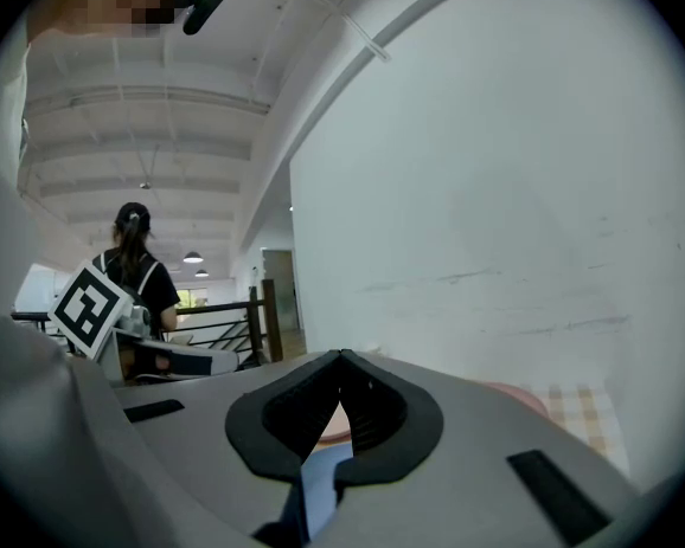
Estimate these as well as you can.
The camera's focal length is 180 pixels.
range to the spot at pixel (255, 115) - 171.8 cm
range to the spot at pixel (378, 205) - 62.0 cm
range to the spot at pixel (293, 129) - 106.0 cm
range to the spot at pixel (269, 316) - 216.2 cm
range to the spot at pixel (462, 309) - 41.7 cm
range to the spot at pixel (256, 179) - 203.4 cm
